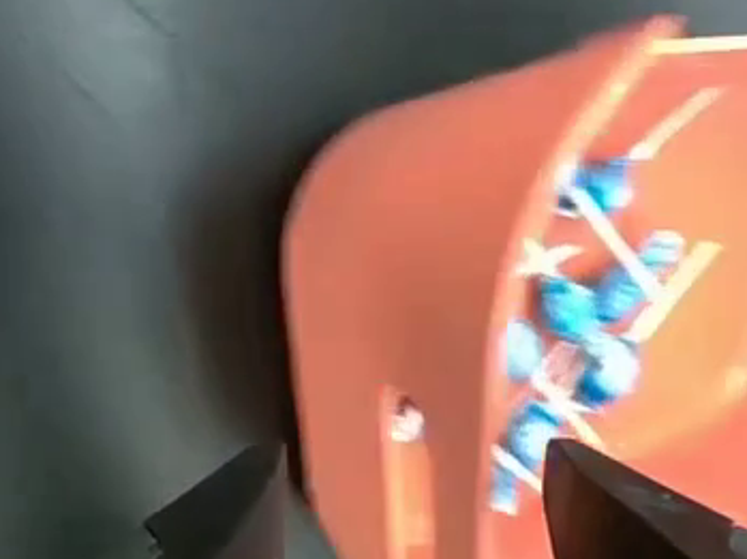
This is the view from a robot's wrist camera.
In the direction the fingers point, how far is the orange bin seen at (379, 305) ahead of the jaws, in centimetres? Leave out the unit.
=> 3.8
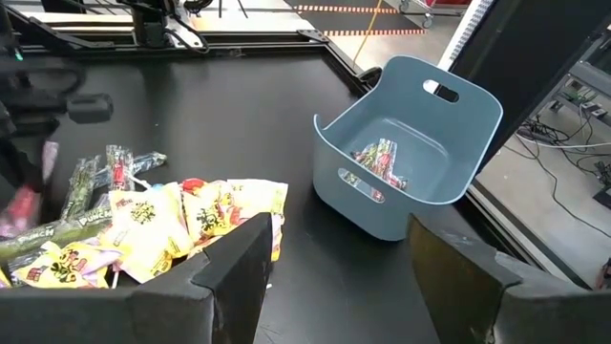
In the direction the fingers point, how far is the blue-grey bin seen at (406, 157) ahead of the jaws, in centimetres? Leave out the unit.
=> 40.0
